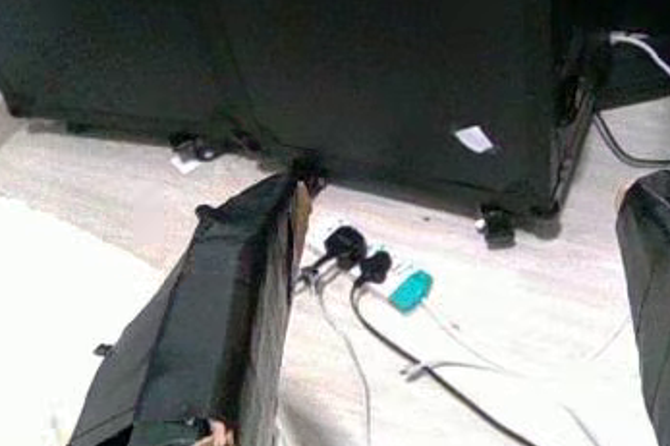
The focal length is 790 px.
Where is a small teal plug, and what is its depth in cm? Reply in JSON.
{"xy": [408, 286], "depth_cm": 93.8}
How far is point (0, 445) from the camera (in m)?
0.345
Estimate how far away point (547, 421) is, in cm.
81.9
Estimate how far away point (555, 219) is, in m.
1.007
